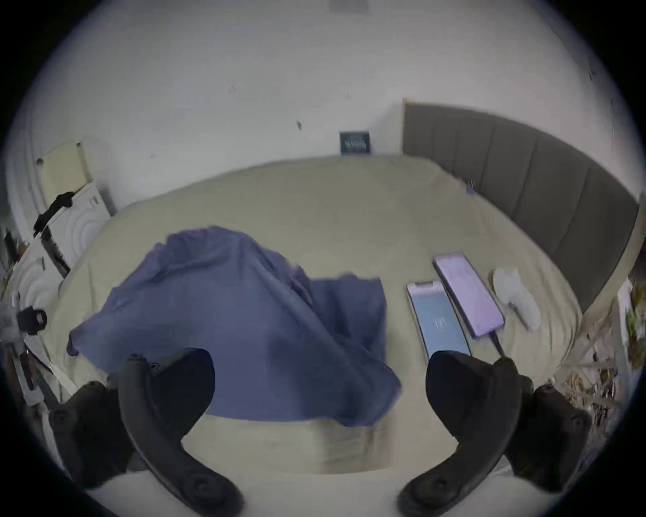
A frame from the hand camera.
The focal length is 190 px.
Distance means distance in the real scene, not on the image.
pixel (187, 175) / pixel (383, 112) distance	1256 mm
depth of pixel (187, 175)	938 mm
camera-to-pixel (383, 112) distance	876 mm
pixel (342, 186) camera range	621 mm
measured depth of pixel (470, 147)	451 mm
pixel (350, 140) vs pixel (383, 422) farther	pixel (350, 140)
